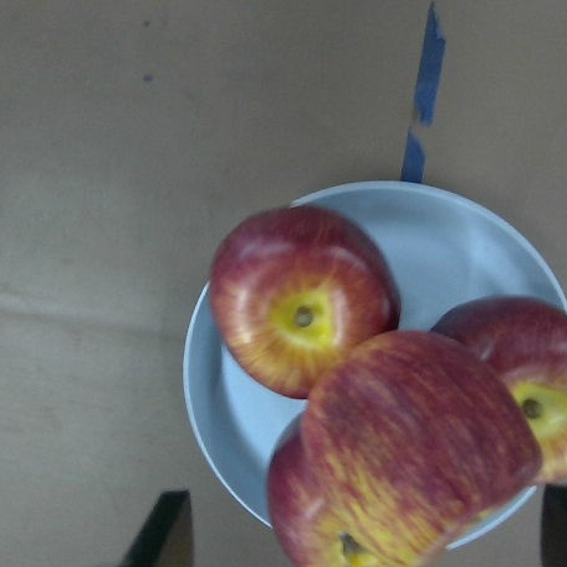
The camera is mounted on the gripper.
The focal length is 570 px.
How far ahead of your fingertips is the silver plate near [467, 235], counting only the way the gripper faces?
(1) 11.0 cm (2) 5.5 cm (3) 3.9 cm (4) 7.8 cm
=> (1) 11.0 cm
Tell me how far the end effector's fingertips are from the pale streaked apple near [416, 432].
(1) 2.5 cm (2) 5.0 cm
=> (1) 2.5 cm
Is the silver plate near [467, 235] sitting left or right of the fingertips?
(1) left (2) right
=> (2) right
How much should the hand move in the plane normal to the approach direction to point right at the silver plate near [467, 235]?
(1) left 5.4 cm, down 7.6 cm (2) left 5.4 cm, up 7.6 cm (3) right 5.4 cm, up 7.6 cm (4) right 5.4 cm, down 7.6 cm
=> (3) right 5.4 cm, up 7.6 cm
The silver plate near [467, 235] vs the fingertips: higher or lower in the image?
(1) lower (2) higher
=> (2) higher
